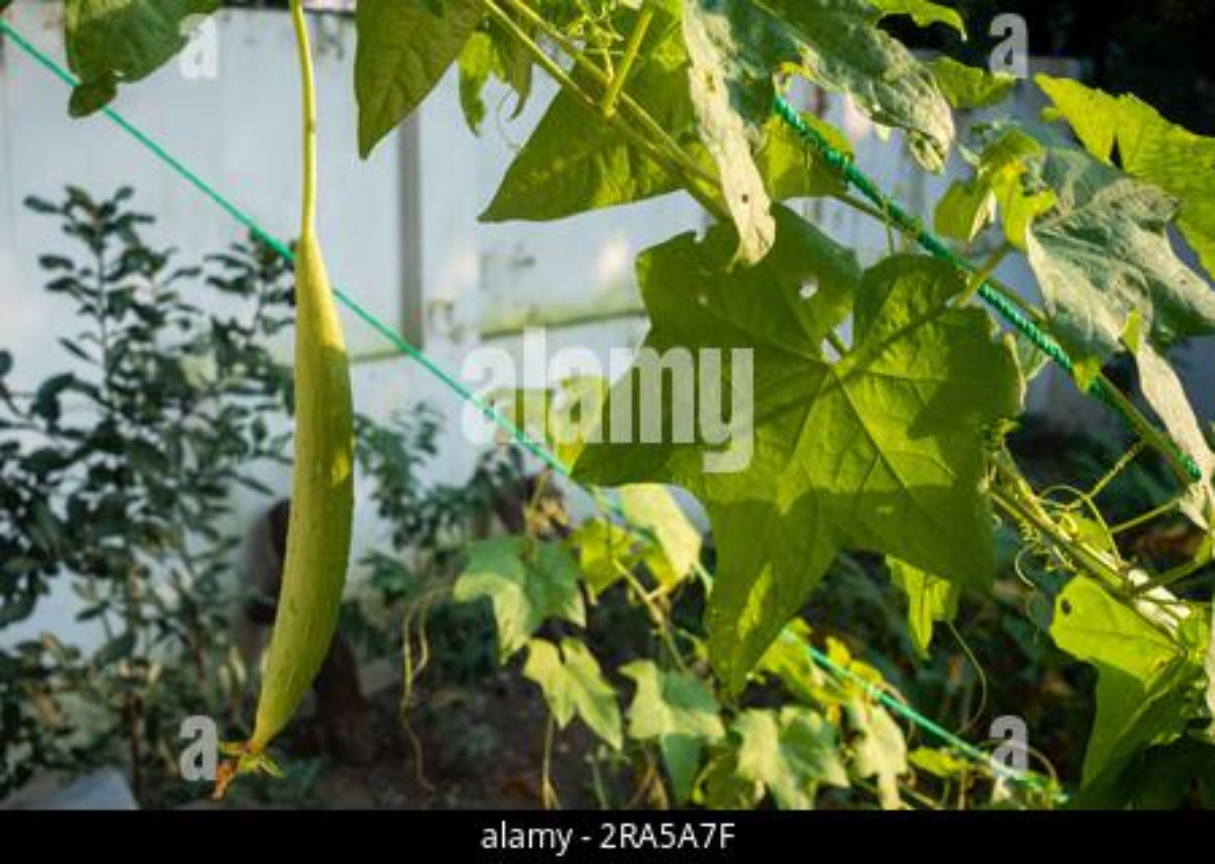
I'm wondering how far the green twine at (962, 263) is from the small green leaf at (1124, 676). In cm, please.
Approximately 26.7 cm.
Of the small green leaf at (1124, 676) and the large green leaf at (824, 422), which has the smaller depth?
The large green leaf.
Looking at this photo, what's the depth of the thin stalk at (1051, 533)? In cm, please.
Approximately 105.1 cm.
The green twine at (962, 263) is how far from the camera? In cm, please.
Approximately 105.6 cm.
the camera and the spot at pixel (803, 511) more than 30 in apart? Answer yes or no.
Yes.
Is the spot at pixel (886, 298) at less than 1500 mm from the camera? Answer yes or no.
Yes.
